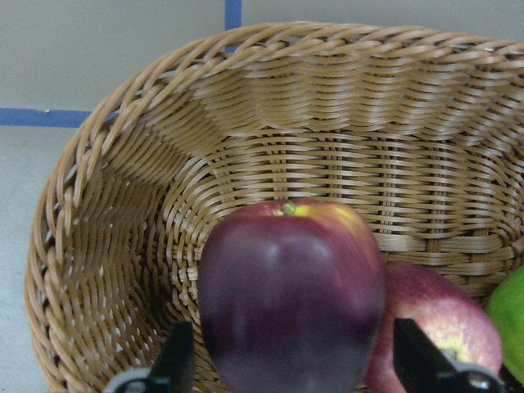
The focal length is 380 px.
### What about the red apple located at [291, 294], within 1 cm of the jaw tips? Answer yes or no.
No.

